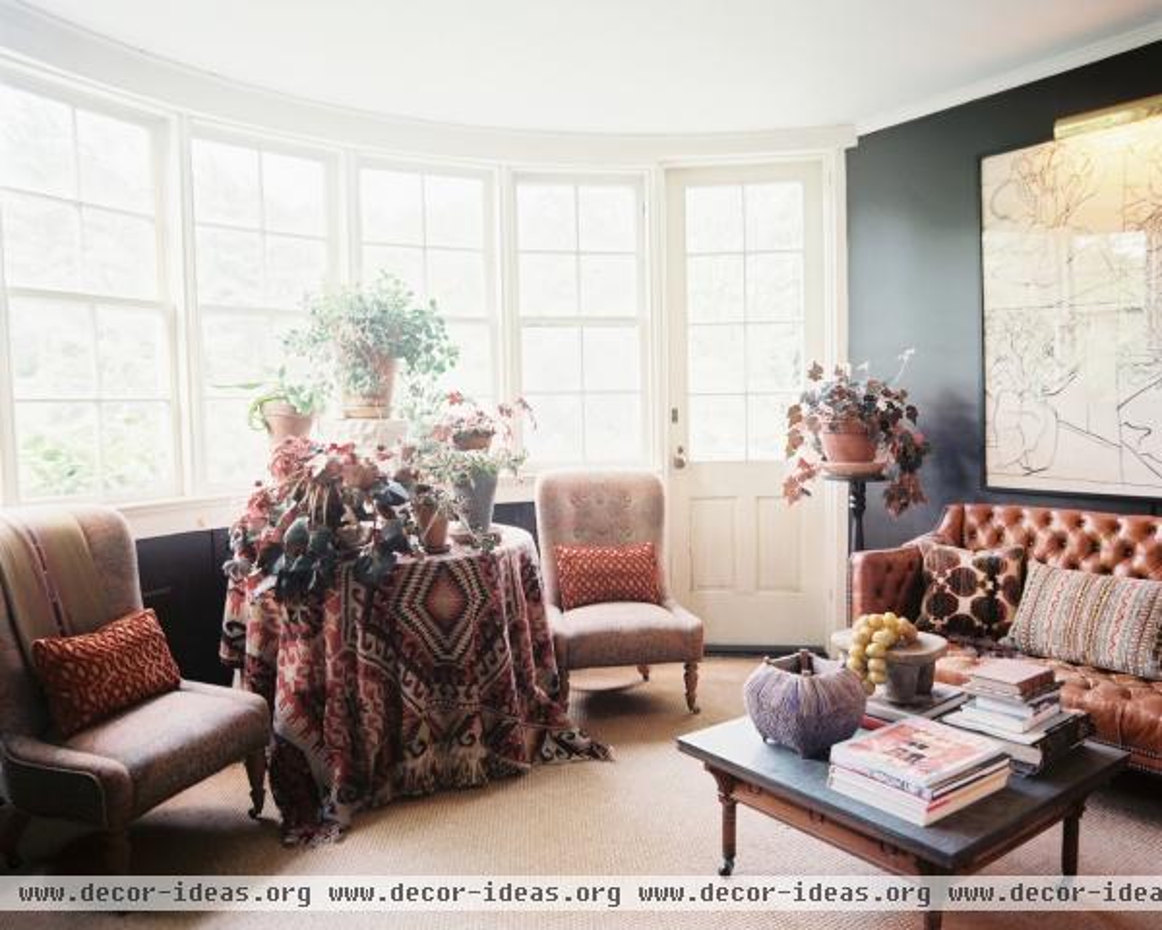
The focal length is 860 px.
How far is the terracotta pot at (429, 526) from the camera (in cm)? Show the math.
Opposite edges: (428, 499), (436, 554)
True span ≈ 20.2 cm
Apparent span = √((436 - 428)² + (554 - 499)²) = 56 px
Distance from the camera = focal length · true span / apparent span = 860 · 20.2 / 56 = 310.2 cm
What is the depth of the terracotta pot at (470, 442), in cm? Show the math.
Opposite edges: (452, 441), (492, 440)
True span ≈ 15.6 cm
Apparent span = √((492 - 452)² + (441 - 440)²) = 40 px
Distance from the camera = focal length · true span / apparent span = 860 · 15.6 / 40 = 335.4 cm
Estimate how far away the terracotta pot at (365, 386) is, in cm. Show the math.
Opposite edges: (373, 353), (373, 419)
True span ≈ 28.2 cm
Apparent span = 419 - 353 = 66 px
Distance from the camera = focal length · true span / apparent span = 860 · 28.2 / 66 = 367.5 cm
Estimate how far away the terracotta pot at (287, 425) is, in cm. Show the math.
Opposite edges: (262, 419), (313, 419)
True span ≈ 21.9 cm
Apparent span = 313 - 262 = 51 px
Distance from the camera = focal length · true span / apparent span = 860 · 21.9 / 51 = 369.3 cm
